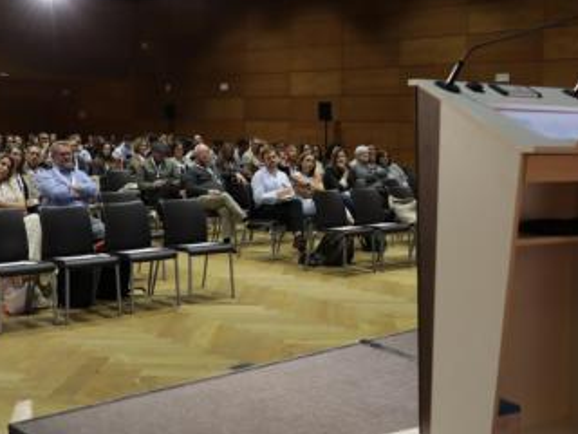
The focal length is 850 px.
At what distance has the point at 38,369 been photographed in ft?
15.4

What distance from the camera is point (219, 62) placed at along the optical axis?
17321 millimetres

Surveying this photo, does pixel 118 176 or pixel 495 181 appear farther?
pixel 118 176

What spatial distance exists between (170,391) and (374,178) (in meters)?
6.67

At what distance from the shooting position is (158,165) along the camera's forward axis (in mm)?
11750

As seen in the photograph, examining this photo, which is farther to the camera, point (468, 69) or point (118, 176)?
point (468, 69)

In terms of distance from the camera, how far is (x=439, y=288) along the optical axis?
217 centimetres

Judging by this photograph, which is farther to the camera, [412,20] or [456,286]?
[412,20]

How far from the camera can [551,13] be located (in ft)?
39.3

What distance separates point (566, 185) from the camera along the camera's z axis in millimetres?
2410

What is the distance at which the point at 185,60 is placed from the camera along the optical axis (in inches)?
711

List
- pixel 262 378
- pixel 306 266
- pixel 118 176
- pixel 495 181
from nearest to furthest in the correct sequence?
pixel 495 181
pixel 262 378
pixel 306 266
pixel 118 176

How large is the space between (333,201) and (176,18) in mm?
11591

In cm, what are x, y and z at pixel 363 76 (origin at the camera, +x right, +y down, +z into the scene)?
(132, -245, 1462)

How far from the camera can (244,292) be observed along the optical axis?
6.84 m

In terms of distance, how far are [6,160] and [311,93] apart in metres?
9.50

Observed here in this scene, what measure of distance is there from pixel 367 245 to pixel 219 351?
14.5 ft

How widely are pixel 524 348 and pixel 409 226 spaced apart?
18.5 ft

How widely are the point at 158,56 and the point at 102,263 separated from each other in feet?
44.2

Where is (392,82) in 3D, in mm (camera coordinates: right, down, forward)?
(1774, -2295, 14224)

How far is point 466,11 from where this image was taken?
43.0ft

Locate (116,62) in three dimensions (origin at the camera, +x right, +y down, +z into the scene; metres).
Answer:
(-3.82, -3.44, 18.75)

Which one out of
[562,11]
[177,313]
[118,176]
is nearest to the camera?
[177,313]
